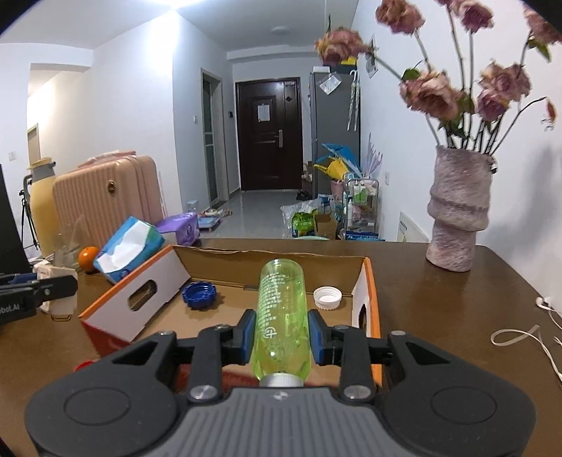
How much distance separates the camera from the spot at 162,178? Use m. Reply in plain English. Roughly 2.61 meters.
How distant is the blue cap at 197,295 from the spot at 236,338? Use m. Reply in plain English. (Use "missing" if it's out of view.) Estimated: 0.31 meters.
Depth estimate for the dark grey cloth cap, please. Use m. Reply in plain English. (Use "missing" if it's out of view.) missing
Locate a white cap with one point. (Use "missing" if it's out of view.) 327,297
